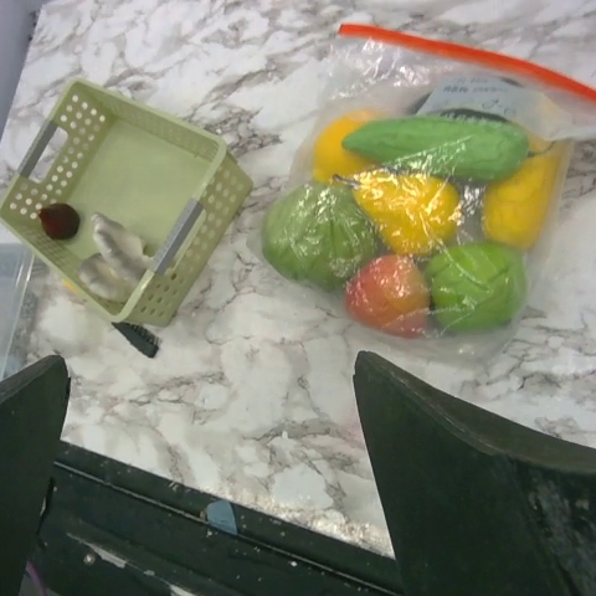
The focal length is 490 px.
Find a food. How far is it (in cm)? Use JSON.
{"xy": [478, 279], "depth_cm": 34.1}
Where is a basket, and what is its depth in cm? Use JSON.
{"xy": [133, 164], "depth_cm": 64.2}
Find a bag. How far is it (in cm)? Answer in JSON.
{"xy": [415, 211], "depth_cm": 36.5}
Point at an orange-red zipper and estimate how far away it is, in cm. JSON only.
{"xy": [440, 49], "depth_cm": 45.8}
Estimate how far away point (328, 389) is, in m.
0.440
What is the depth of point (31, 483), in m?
0.119
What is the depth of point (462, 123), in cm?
35.2
